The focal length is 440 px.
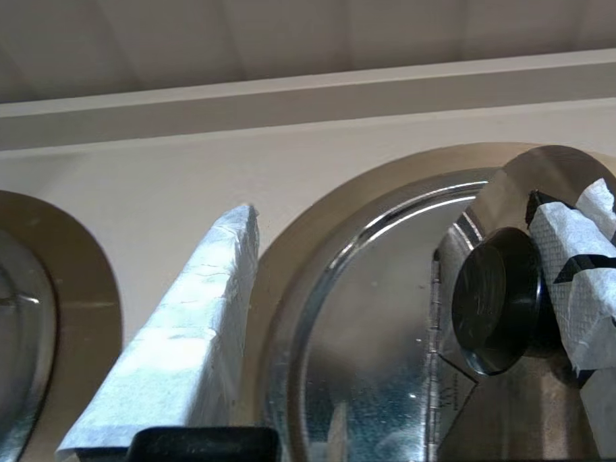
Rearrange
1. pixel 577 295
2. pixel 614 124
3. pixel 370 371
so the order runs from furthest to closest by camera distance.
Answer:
1. pixel 614 124
2. pixel 370 371
3. pixel 577 295

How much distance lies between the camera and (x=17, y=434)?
179 mm

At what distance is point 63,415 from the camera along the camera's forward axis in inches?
7.11

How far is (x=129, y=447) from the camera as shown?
0.173ft

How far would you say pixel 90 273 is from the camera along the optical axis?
0.710 feet

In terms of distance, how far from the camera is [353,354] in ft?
0.558

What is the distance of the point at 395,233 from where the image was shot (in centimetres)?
19.8

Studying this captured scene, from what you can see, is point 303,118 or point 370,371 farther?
point 303,118

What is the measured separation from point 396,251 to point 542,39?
0.180m

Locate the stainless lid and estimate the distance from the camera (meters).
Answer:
(361, 327), 0.175 meters

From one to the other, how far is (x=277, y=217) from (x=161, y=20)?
0.497ft

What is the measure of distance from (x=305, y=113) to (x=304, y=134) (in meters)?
0.018

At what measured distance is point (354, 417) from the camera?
0.515 ft

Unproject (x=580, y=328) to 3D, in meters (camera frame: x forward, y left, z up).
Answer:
(0.070, -0.047, -0.017)

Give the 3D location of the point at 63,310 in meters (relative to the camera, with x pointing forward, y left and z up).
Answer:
(0.203, 0.106, -0.035)

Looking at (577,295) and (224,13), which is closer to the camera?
(577,295)

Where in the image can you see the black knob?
[497,301]

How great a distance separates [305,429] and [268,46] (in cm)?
22.8

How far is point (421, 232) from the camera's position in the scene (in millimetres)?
197
